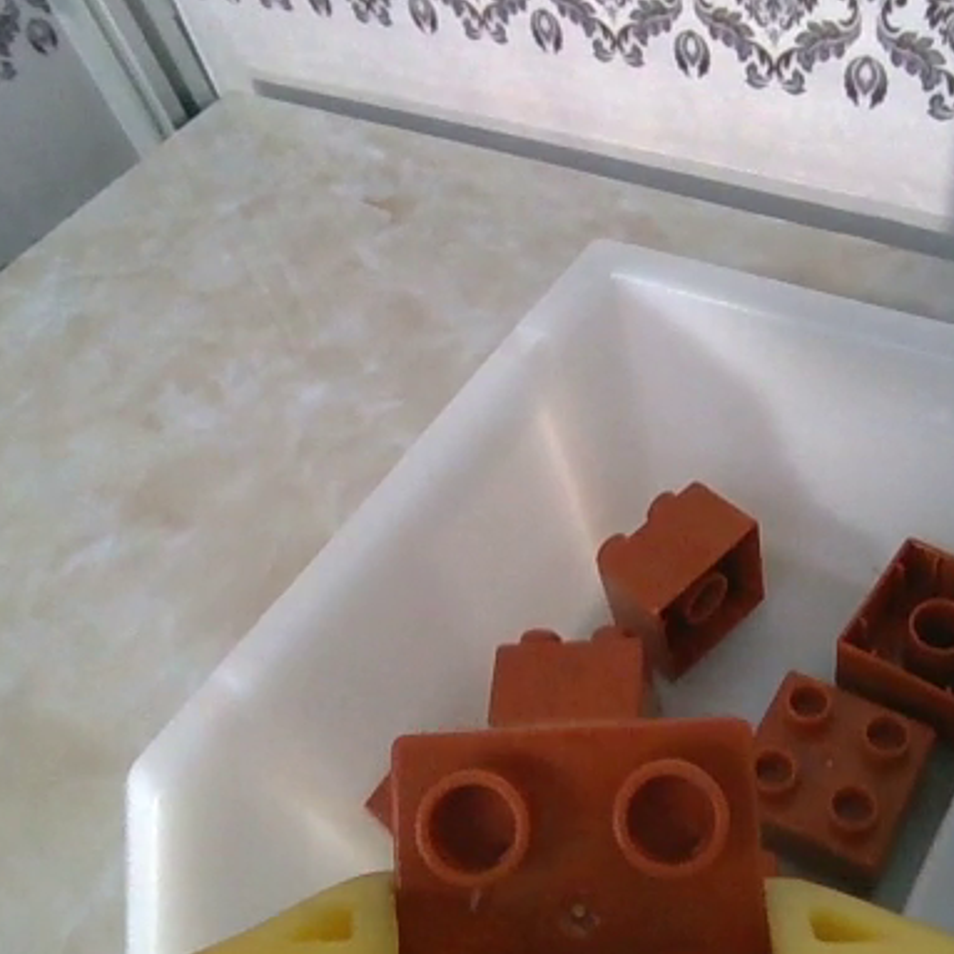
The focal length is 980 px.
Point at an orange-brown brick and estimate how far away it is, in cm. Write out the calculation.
Pixel: (838, 758)
Edge pixels: (798, 854), (862, 700)
Span in pixels = sqrt((862 - 798)**2 + (854 - 700)**2) = 167 px
Real span ~ 3.3 cm
Depth = focal length * real span / span in pixels = 980 * 3.3 / 167 = 19.4 cm
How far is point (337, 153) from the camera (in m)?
0.409
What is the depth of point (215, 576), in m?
0.286
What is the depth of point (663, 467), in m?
0.240
